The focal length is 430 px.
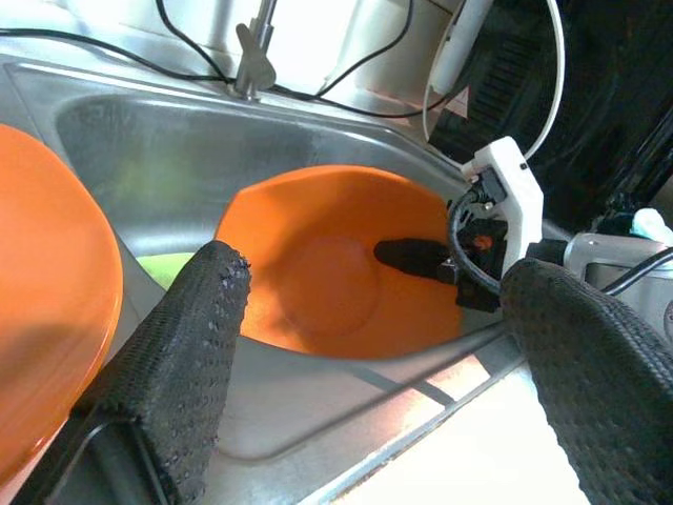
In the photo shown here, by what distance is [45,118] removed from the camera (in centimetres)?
28.2

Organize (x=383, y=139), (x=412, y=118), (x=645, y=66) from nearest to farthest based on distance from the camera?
(x=645, y=66) → (x=383, y=139) → (x=412, y=118)

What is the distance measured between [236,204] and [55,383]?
193 mm

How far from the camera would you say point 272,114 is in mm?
493

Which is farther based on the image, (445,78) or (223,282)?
(445,78)

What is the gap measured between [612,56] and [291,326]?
481 millimetres

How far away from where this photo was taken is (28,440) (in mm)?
100

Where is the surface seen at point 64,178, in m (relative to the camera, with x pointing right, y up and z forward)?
(-0.122, 0.033, 0.183)

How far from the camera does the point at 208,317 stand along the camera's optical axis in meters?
0.074

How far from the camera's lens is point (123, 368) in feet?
0.198

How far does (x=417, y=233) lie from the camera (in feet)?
1.046

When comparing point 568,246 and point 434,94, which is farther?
point 434,94

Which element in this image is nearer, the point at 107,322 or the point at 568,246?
the point at 107,322

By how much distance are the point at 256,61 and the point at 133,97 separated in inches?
5.47

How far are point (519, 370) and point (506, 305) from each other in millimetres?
165

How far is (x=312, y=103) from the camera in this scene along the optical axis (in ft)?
2.001

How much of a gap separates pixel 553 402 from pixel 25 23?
498 mm

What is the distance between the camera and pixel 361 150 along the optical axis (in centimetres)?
58.5

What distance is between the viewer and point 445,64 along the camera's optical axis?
2.091ft

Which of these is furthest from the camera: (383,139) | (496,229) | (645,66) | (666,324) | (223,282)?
(383,139)

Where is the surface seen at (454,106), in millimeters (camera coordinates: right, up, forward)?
(171, 217, 623)

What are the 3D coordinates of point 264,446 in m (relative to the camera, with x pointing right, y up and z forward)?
(-0.025, -0.064, 0.137)

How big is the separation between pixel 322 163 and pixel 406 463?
1.496ft
